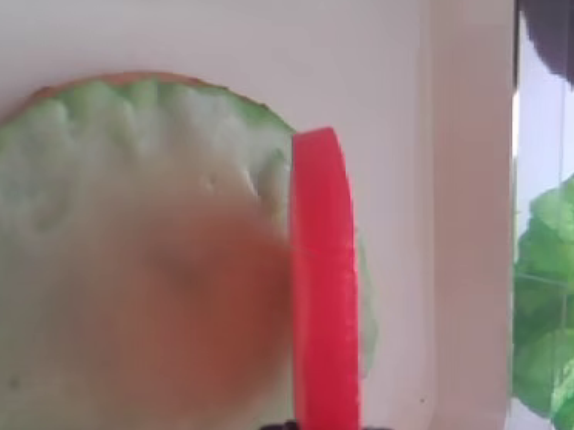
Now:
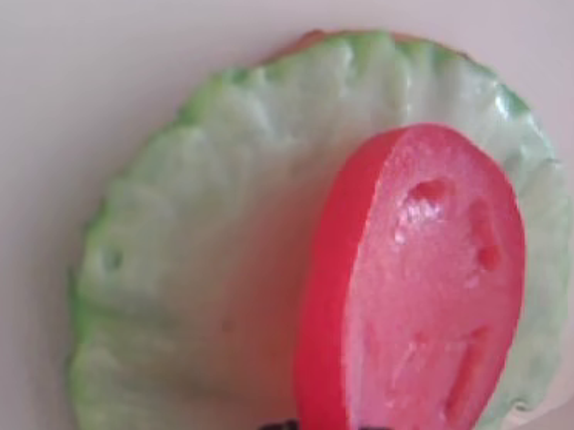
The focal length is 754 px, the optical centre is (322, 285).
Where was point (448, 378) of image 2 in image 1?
out of view
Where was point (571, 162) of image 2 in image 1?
[384, 241]
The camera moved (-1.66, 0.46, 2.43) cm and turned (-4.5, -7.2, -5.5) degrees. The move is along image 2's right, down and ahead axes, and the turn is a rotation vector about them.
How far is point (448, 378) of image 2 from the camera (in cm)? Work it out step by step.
Same point in image 1: out of view, so can't triangulate
Depth ~ 15.0 cm
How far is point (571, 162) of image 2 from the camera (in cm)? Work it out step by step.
Same point in image 1: (384, 241)
Lens distortion: small
With the camera's turn undone = (384, 241) rotated by (4.5, 7.2, 5.5) degrees = (489, 191)
Parallax in x = 489 - 571 = -82 px
Pixels from centre = 489 - 322 = 167 px
Depth = (focal length * move right - pixels from centre * move ahead) / parallax = (754 * (-1.66) - 167 * 2.43) / (-82) = (-1251.64 - 405.81) / (-82) = -1657.45 / (-82) = 20.2 cm
